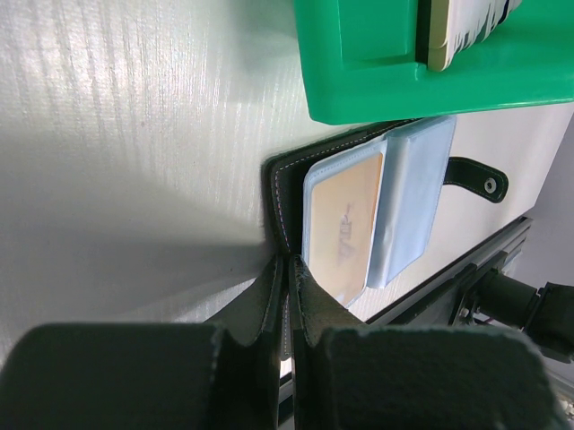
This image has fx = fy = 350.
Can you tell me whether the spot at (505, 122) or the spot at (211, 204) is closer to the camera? The spot at (211, 204)
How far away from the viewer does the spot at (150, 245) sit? 4 inches
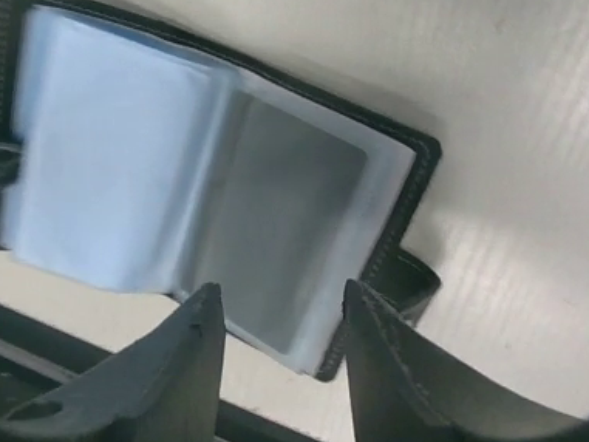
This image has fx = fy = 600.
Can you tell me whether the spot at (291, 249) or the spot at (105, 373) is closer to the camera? The spot at (105, 373)
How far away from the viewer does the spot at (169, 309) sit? 10 inches
